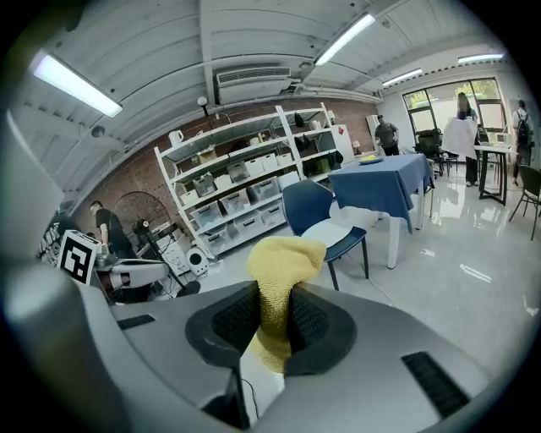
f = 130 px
For this image, determine the depth of point (198, 263). No need to be exact. ~6 feet
For this image, determine the depth of point (360, 213). No need to be exact. ~5 feet
For this image, determine the depth of point (226, 128). No need to be exact. ~5 feet
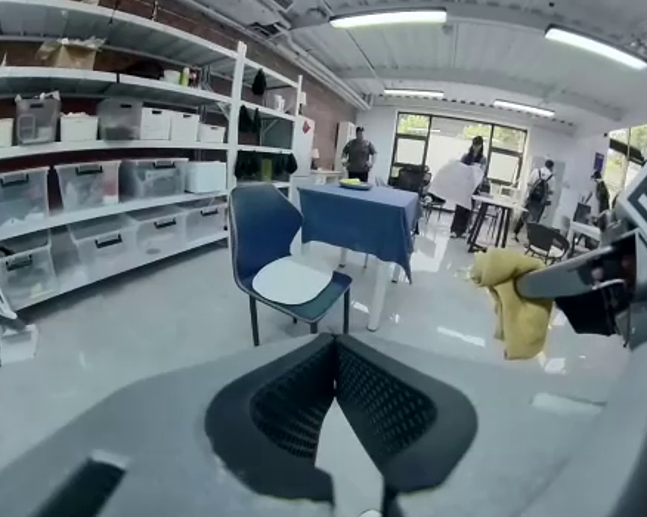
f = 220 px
For this image, determine the depth of point (146, 219). No need to be exact. ~4 feet
For this image, determine the depth of point (290, 77). No need to be exact. ~9 feet
For this image, determine the depth of point (180, 126). No need to be exact. ~4 feet
